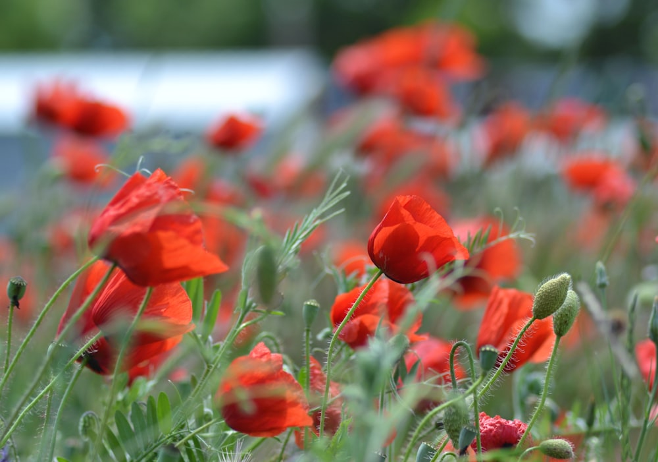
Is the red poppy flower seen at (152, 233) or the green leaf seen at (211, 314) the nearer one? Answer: The red poppy flower.
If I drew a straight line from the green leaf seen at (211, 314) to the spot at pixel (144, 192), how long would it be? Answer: 107 mm.
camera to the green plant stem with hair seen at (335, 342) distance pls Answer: 509 mm.
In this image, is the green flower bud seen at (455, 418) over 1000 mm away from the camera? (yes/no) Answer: No.
